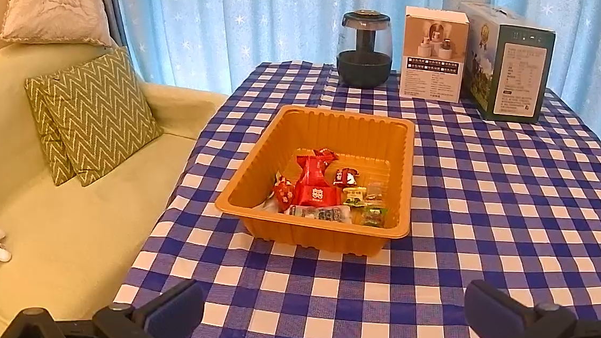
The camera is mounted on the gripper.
If this photo were printed mirror-reversed across a two-page spread, which page would the green box at <509, 53> be on, left or right?
Left.

For a narrow frame that holds only half the photo, left or right, which half should go in so the part of the green box at <509, 53> is included?
Right.

